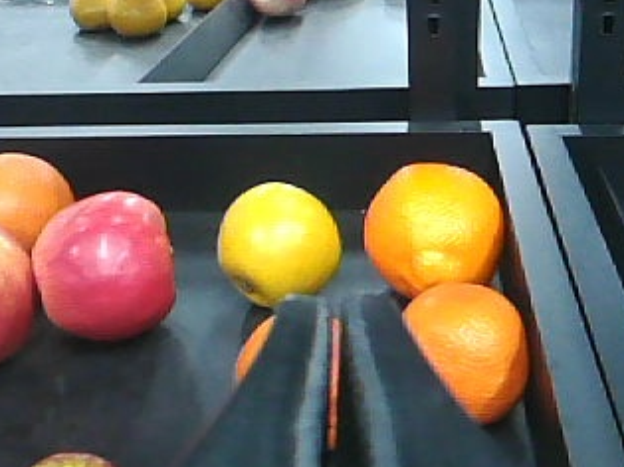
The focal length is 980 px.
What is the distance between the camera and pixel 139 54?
1.21 meters

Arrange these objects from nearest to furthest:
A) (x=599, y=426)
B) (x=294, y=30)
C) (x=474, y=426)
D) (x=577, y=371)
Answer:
(x=474, y=426) < (x=599, y=426) < (x=577, y=371) < (x=294, y=30)

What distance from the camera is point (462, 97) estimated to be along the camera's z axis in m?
0.78

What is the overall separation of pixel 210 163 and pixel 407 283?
0.23m

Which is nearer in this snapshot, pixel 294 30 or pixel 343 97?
pixel 343 97

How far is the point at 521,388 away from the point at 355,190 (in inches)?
11.64

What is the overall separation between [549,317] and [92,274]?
0.27 m

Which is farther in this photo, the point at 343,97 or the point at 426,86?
the point at 343,97

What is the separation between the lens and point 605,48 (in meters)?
0.73

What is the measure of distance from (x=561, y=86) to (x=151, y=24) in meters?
0.62

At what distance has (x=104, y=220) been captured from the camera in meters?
0.61

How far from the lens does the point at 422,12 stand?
2.454 ft

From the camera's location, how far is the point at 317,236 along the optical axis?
0.64 m

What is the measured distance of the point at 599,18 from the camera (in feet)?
2.39

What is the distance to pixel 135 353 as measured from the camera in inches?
24.97

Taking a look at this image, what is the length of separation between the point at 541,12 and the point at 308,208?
753mm

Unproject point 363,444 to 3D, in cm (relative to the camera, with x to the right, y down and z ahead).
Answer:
(0.5, 1.9, 9.1)

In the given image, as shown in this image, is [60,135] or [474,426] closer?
[474,426]

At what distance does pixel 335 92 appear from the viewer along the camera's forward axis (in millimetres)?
865

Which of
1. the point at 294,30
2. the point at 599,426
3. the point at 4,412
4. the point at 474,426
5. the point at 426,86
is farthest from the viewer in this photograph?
the point at 294,30

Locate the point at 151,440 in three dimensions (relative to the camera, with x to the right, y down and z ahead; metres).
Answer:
(-0.087, 0.112, 0.560)

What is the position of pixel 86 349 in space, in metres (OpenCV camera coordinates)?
(-0.143, 0.073, 0.642)

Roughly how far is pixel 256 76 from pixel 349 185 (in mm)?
366
